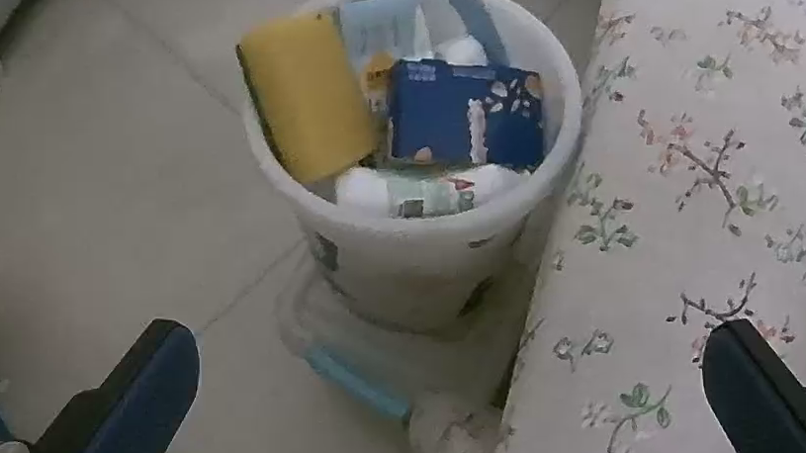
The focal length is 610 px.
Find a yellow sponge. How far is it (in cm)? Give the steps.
Pixel: (305, 92)
Edges: (279, 18), (338, 175)
Apparent size = √((338 − 279)² + (175 − 18)²) = 168 px
Physical size ≈ 9.1 cm
Distance = focal length × physical size / apparent size = 610 × 9.1 / 168 = 33.0 cm
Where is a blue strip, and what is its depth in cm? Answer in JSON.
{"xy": [358, 379], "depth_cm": 40.9}
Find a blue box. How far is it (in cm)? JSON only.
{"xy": [467, 117], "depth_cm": 34.9}
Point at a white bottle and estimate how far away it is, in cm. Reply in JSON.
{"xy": [419, 191], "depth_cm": 32.7}
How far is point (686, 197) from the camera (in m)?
0.27
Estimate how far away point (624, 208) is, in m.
0.27
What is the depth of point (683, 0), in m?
0.36
